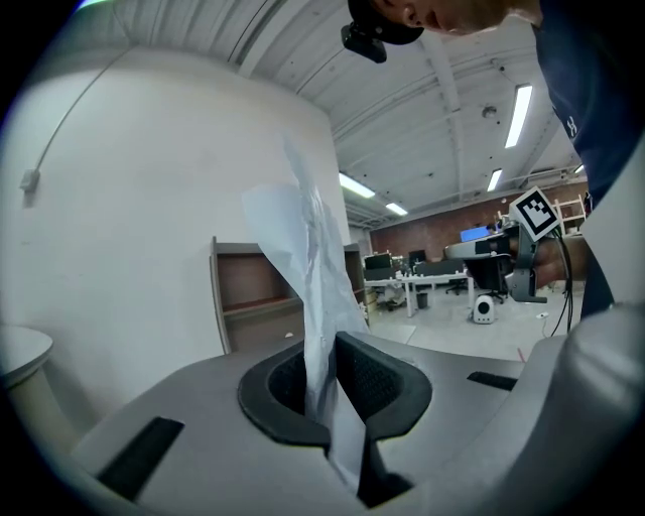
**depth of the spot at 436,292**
3.70 meters, roughly.

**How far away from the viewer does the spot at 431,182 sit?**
The camera is 3.09 meters from the spot at 431,182.

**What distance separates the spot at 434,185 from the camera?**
Close to 3.22 meters.

